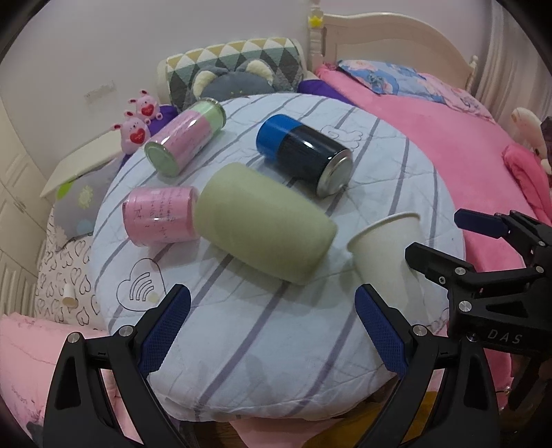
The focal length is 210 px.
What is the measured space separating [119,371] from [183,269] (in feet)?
0.517

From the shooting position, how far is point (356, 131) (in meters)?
0.319

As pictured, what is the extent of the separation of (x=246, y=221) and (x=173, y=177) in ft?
0.613

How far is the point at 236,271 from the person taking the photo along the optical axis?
0.193 m

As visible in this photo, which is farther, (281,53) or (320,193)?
(281,53)

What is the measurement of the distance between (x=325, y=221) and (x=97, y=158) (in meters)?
1.231

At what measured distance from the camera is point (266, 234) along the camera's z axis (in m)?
0.150

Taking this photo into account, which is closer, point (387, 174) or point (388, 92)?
point (387, 174)

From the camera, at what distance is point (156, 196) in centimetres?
17.7

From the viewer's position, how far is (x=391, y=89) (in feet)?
2.545

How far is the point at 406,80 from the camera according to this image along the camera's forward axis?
814 mm

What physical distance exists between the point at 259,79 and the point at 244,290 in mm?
901

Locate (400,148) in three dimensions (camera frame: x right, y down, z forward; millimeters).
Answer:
(216, -130, 291)

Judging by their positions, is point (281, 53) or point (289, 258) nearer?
point (289, 258)

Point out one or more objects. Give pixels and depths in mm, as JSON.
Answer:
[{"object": "blue-capped can", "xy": [304, 155], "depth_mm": 213}]

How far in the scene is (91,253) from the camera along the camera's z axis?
21.4cm

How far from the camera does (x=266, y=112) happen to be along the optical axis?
367mm

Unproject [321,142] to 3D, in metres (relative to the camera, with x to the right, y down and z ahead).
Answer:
(0.053, -0.089, 0.209)
